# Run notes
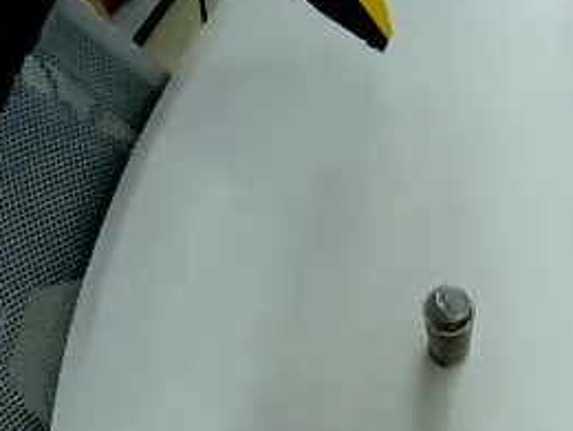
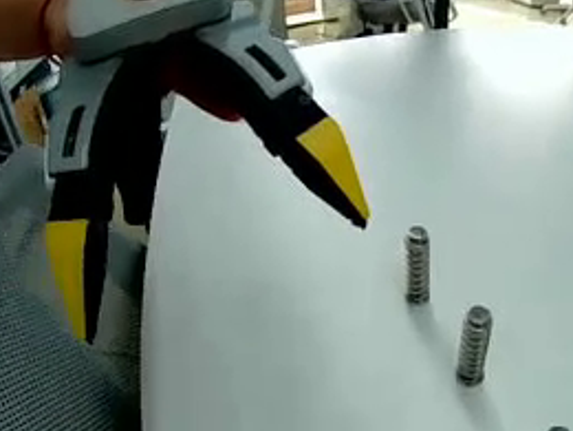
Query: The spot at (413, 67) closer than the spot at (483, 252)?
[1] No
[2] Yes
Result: [1] No
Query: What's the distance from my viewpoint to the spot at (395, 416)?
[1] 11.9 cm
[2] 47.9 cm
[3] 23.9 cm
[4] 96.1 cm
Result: [3] 23.9 cm
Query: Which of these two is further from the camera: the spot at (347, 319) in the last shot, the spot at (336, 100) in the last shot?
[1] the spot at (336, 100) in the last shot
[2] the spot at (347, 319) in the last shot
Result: [1] the spot at (336, 100) in the last shot
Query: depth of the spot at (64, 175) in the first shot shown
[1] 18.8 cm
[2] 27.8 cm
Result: [2] 27.8 cm
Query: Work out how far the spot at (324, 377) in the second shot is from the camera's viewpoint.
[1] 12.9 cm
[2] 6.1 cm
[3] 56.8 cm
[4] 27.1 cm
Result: [4] 27.1 cm
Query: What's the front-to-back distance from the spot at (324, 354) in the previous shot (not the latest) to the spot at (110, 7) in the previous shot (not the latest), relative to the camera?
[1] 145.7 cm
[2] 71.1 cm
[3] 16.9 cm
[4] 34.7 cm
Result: [1] 145.7 cm
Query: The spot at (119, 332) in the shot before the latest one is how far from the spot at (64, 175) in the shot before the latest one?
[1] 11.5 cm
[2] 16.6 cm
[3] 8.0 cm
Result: [1] 11.5 cm
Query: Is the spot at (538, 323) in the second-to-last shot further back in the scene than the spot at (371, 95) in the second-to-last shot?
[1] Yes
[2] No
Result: [2] No
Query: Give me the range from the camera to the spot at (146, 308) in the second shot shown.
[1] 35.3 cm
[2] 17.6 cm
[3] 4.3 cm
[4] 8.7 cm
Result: [1] 35.3 cm
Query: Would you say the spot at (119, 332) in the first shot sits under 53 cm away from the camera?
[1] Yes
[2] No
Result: [1] Yes
